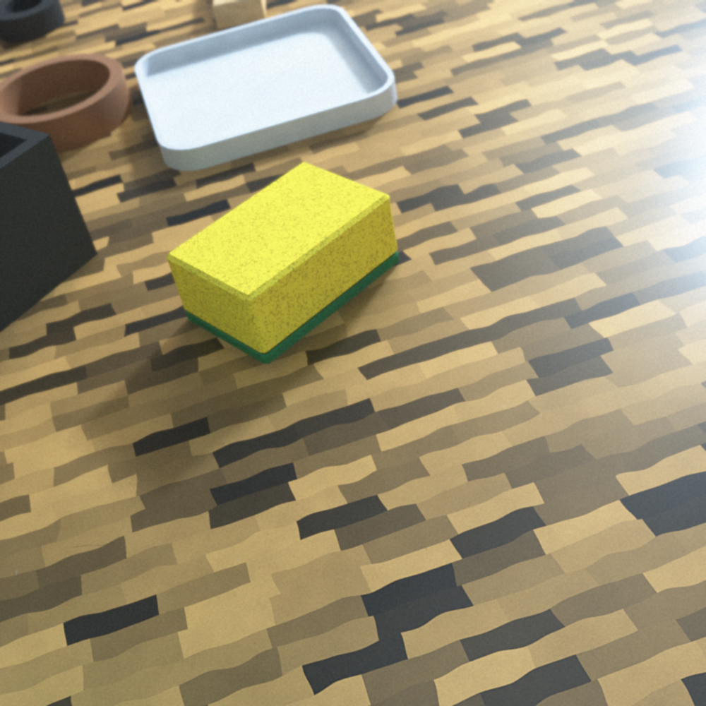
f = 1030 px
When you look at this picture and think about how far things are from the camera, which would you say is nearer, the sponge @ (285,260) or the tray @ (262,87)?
the sponge
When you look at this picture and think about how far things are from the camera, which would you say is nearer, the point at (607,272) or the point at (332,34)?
the point at (607,272)
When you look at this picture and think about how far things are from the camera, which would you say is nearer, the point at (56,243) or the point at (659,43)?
the point at (56,243)
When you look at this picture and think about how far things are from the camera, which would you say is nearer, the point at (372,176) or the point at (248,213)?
the point at (248,213)
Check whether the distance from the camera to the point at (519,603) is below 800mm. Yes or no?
yes
